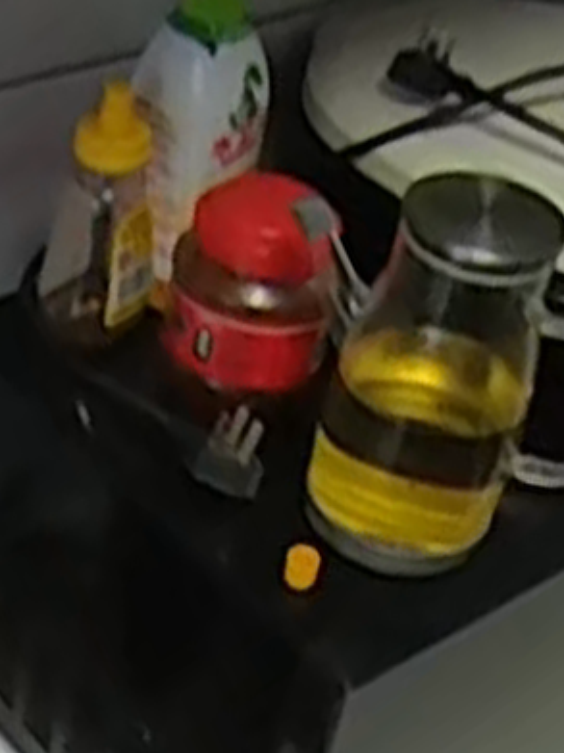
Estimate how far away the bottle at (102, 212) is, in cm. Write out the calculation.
Edge pixels: (128, 81), (63, 342)
True size ≈ 13.9 cm
Size in the image = sqrt((128 - 63)^2 + (342 - 81)^2) = 269 px
Focal length ≈ 1520 px
Depth = focal length * true size / size in the image = 1520 * 13.9 / 269 = 78.5 cm
